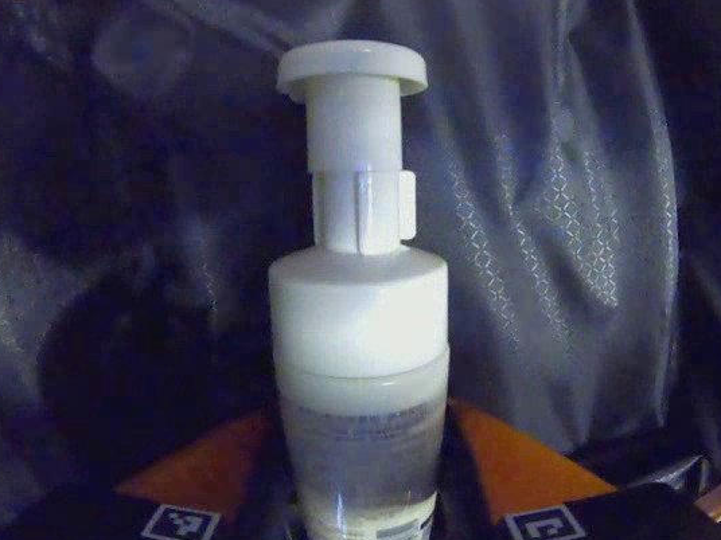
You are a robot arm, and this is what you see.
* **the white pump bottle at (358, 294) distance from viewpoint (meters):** 0.087
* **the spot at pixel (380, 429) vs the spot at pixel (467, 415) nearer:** spot at pixel (380, 429)
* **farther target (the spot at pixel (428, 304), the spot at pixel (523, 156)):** spot at pixel (523, 156)
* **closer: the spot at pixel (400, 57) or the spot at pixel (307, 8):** spot at pixel (400, 57)
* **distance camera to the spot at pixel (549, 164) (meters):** 0.138
